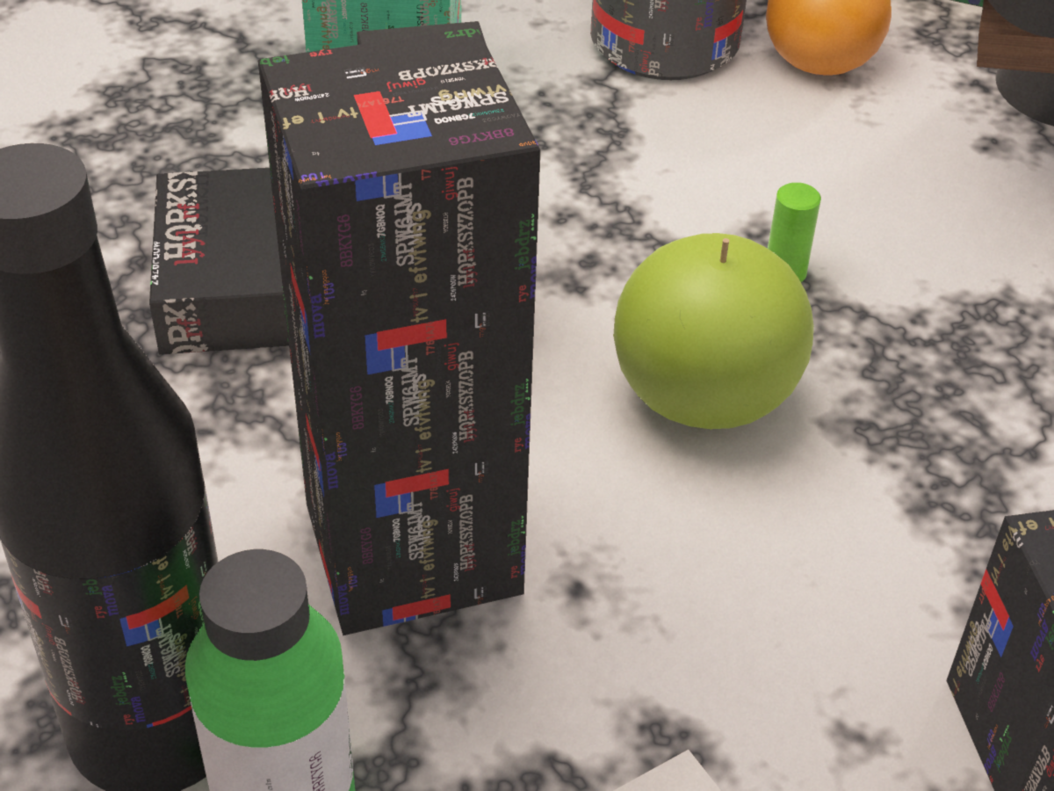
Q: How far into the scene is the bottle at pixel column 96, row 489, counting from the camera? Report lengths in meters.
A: 0.431 m.
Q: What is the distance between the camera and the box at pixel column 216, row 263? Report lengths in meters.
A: 0.677 m.
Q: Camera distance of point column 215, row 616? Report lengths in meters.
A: 0.448 m.
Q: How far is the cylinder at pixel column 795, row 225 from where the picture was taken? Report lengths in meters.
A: 0.697 m.
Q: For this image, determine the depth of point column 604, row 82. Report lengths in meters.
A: 0.832 m.
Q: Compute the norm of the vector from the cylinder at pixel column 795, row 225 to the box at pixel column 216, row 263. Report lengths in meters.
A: 0.248 m.
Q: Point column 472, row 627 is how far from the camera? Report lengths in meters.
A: 0.584 m.
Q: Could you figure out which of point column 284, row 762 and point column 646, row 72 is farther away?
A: Point column 646, row 72.
